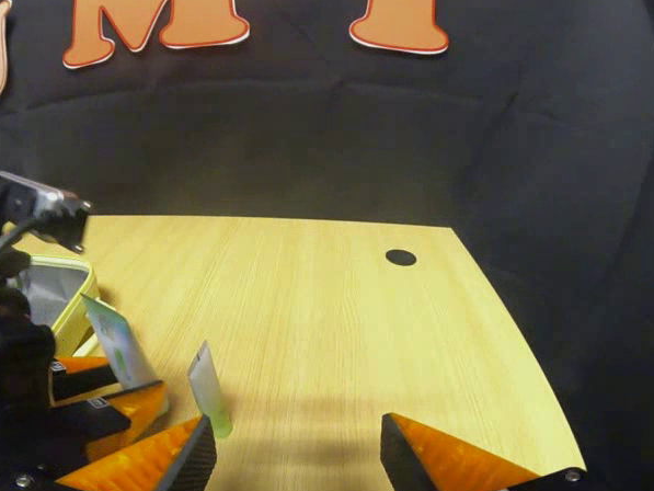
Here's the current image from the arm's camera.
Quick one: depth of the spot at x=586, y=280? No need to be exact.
0.63 meters
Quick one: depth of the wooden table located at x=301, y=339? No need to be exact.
0.39 meters
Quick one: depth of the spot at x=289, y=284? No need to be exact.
0.49 meters
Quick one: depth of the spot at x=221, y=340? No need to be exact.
0.38 meters
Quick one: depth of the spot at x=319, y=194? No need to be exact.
0.62 meters
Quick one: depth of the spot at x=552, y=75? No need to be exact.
0.43 meters
